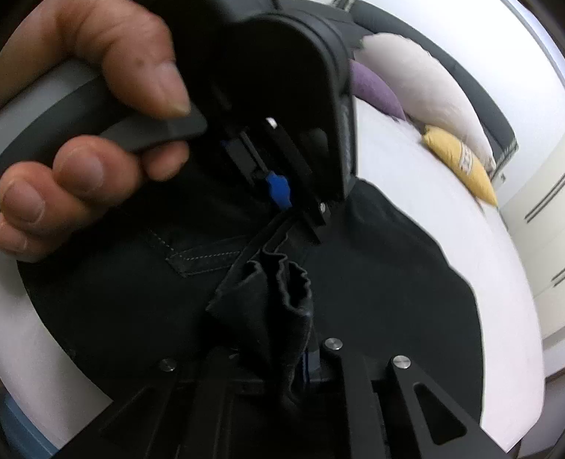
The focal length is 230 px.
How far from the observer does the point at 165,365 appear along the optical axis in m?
0.063

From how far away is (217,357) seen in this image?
7.2cm

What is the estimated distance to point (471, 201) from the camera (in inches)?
22.27

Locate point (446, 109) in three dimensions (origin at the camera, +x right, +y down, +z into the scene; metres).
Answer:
(0.838, -0.624, 0.809)

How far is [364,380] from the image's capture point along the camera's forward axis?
0.059 m

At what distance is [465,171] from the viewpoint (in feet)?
2.111

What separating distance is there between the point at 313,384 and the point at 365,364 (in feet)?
0.067

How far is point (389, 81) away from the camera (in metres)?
0.922

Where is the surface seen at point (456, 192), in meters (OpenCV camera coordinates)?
(0.495, -0.113, 0.498)

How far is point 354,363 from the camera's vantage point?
0.224 feet

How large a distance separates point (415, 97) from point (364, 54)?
37.4 cm

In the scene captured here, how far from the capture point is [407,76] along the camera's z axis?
84.6cm

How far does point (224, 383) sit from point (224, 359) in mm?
13

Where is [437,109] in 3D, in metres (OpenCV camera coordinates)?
(0.795, -0.628, 0.836)

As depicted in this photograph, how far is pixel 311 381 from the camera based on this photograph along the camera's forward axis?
2.55 inches

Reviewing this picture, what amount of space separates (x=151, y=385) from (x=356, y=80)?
93.0cm

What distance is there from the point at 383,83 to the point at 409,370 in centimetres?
97.7

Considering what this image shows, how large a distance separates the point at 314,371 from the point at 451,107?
1314mm
